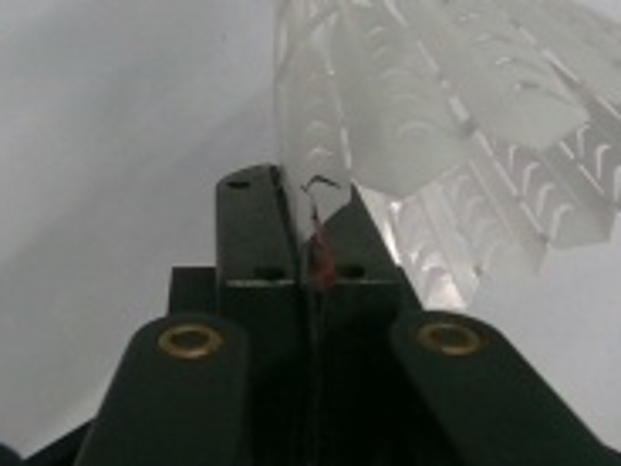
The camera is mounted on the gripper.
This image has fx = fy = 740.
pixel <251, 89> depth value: 6.5 inches
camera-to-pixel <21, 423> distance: 5.3 inches
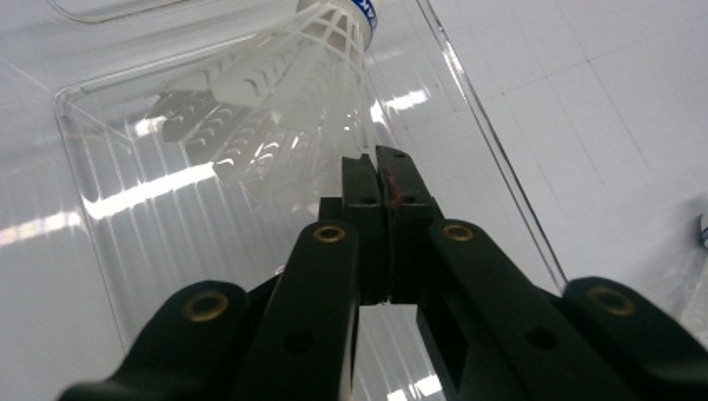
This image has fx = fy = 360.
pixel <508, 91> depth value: 8.0 inches
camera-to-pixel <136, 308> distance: 6.4 inches
